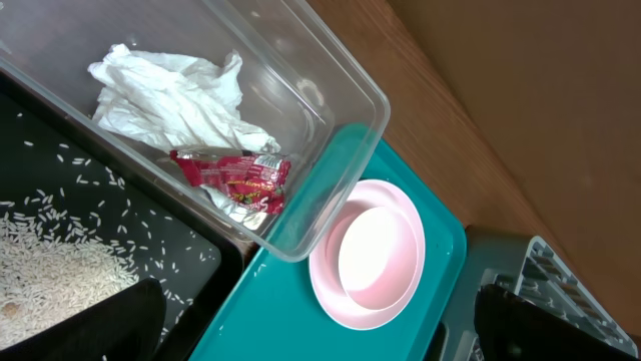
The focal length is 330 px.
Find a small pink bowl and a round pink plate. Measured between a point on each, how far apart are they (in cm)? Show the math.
Small pink bowl: at (377, 256), depth ≈ 43.3 cm
Round pink plate: at (375, 194), depth ≈ 42.4 cm
Gap in the image plane ≈ 8.3 cm
Depth gap = 43.3 - 42.4 = 0.9 cm
Straight-line distance = √(gap in the image plane² + depth gap²) = √(8.3² + 0.9²) = 8.3 cm
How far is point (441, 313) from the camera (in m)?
0.486
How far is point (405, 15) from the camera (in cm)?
47.7
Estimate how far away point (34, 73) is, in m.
0.260
